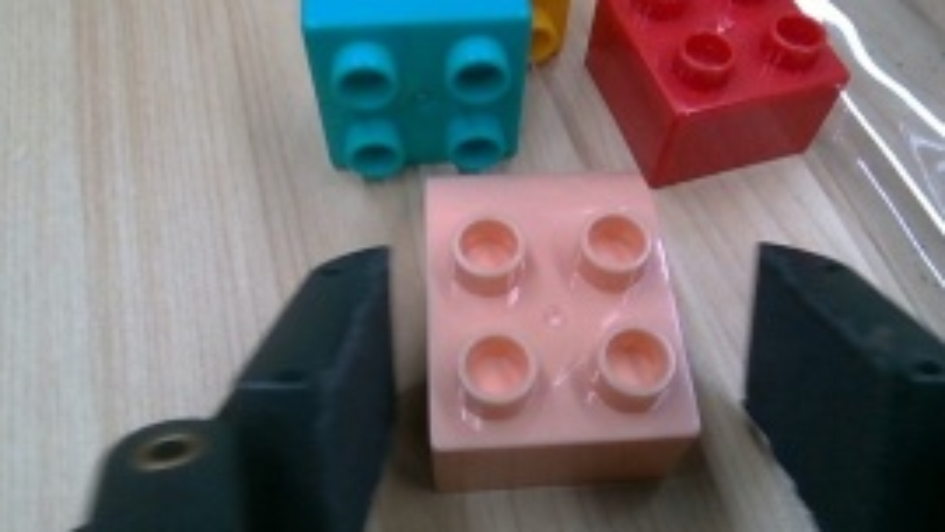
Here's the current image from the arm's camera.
The 3D distance between the pink brick near x=558, y=376 and the teal brick near x=414, y=8 comes to 5.3 cm.
Lengthwise, the pink brick near x=558, y=376 comes in at around 4.0 cm.
For the pink brick near x=558, y=376, the width is 2.7 cm.
